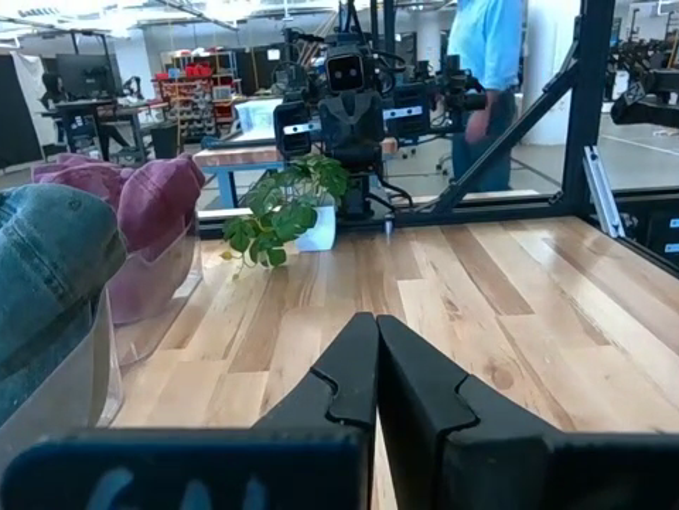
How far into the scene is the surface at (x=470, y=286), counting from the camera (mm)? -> 545 millimetres
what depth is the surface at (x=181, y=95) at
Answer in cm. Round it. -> 398 centimetres
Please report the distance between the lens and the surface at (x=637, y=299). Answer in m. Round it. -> 0.49 metres
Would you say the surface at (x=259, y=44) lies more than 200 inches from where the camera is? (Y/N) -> N
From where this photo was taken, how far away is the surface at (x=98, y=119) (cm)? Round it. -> 375 centimetres
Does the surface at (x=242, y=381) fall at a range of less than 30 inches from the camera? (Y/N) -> Y
